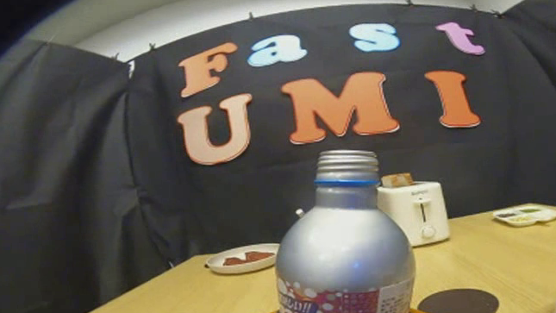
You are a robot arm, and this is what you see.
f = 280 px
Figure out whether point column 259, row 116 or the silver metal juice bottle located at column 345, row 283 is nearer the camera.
The silver metal juice bottle located at column 345, row 283 is closer to the camera.
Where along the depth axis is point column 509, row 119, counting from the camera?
Roughly 62.6 cm.
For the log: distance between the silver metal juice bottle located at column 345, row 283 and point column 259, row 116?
Around 76.5 cm, point to point.
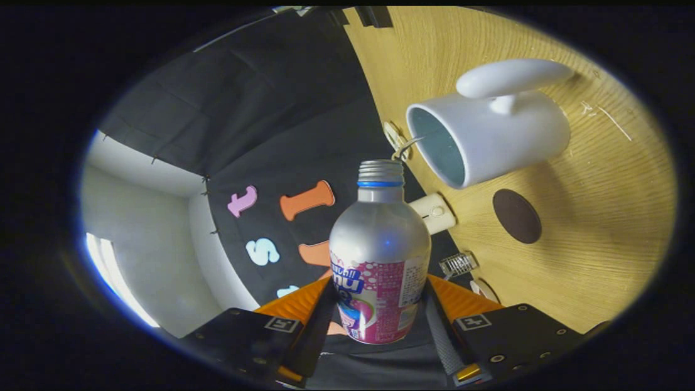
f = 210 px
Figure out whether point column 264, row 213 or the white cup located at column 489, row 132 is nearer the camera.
The white cup located at column 489, row 132 is closer to the camera.
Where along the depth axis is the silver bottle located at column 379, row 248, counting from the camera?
Roughly 9.4 cm.
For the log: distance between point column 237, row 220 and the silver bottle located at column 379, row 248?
Around 96.9 cm, point to point.
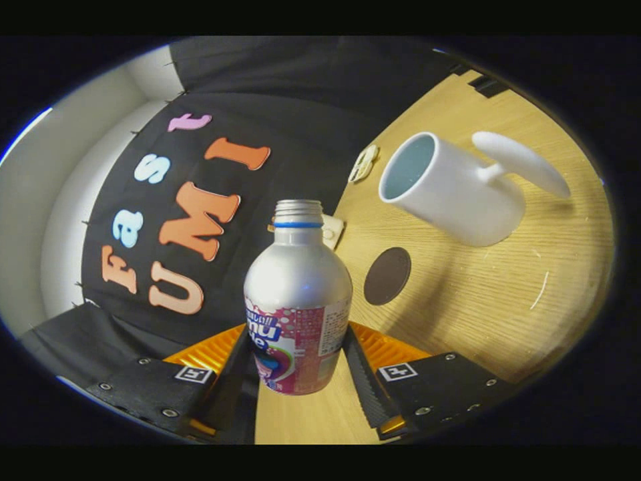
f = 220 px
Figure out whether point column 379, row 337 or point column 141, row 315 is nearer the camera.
Point column 379, row 337 is closer to the camera.
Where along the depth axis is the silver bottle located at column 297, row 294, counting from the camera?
Roughly 9.8 cm.
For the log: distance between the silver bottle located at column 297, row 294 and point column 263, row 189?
Around 67.4 cm, point to point.
